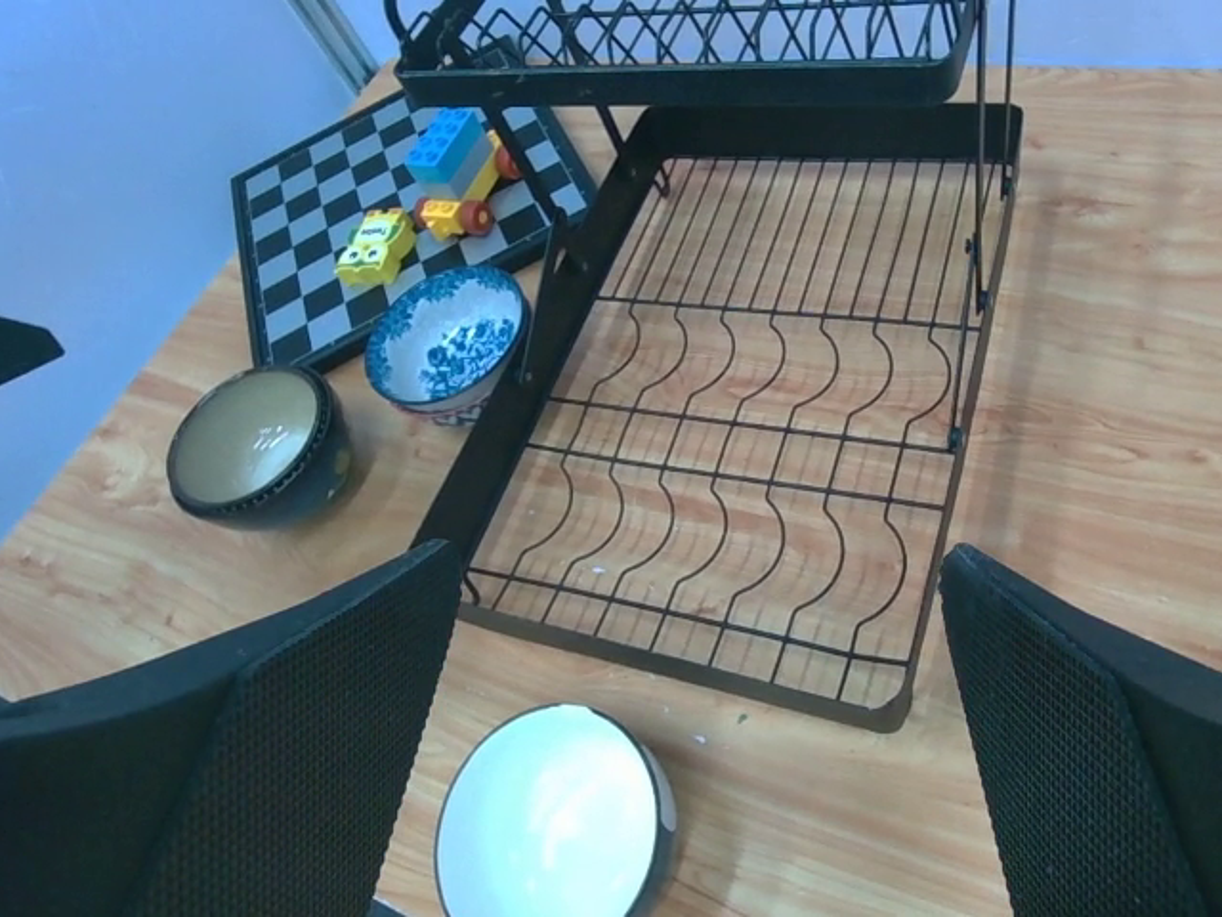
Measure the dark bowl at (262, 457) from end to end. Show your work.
True size ≈ 12.3 cm
Opposite edges: (166, 468), (346, 432)
Size in the image = sqrt((346 - 166)^2 + (468 - 432)^2) = 184 px
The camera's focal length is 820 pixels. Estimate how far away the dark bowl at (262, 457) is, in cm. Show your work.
Distance from the camera = focal length * true size / size in the image = 820 * 12.3 / 184 = 54.8 cm
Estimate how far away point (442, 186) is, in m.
0.651
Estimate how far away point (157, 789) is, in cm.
7.2
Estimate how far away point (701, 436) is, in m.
0.535
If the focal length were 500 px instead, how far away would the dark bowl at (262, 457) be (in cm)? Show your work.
Distance from the camera = focal length * true size / size in the image = 500 * 12.3 / 184 = 33.4 cm
